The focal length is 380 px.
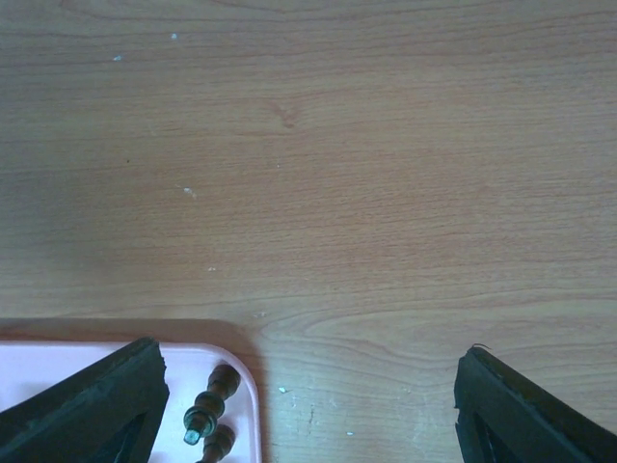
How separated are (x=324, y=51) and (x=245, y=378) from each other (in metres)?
0.183

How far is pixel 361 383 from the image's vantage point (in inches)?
8.66

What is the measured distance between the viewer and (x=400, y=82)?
197mm

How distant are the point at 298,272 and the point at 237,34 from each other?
0.441 ft

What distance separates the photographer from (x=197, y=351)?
0.697ft

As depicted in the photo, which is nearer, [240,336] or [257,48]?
[257,48]

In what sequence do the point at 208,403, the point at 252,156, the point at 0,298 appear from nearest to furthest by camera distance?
the point at 208,403 → the point at 252,156 → the point at 0,298

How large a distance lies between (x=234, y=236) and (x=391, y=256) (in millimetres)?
89

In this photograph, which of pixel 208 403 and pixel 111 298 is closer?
pixel 208 403

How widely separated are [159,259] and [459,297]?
173 millimetres

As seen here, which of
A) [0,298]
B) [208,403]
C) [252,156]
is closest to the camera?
[208,403]

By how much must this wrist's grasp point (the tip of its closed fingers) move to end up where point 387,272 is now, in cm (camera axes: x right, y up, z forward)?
(4.2, 1.1, 11.5)

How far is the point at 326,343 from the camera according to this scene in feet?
0.719

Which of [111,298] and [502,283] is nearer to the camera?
[502,283]

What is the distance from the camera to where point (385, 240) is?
0.208 meters

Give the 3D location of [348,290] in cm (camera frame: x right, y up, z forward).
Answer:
(2.2, -3.4, 21.4)

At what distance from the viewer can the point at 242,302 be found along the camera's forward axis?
0.726 ft

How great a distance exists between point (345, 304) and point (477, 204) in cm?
9.0

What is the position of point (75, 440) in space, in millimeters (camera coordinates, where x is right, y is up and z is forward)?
(-38, -34, 61)

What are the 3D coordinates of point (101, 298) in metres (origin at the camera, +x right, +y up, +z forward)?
(-0.128, -0.042, 0.231)

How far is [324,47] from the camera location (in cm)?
19.9

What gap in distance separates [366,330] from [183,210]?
12.6 centimetres

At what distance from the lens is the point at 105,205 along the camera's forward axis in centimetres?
22.3

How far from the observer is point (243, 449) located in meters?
0.230

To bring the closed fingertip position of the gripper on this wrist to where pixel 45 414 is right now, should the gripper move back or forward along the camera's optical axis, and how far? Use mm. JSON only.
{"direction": "back", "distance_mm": 39}

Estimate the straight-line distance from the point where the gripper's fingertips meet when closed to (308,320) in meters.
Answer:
0.124

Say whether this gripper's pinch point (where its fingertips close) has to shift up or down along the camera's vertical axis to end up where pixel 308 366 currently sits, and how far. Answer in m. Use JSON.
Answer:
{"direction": "down", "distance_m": 0.046}
